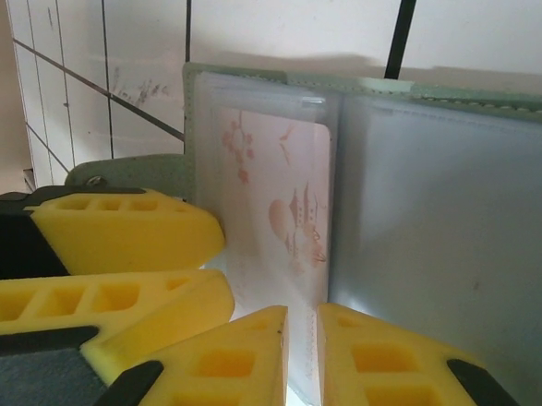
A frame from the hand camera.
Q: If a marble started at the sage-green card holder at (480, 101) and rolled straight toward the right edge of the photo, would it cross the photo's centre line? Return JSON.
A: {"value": "no"}
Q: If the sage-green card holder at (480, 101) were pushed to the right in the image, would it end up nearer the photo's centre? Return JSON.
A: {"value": "no"}
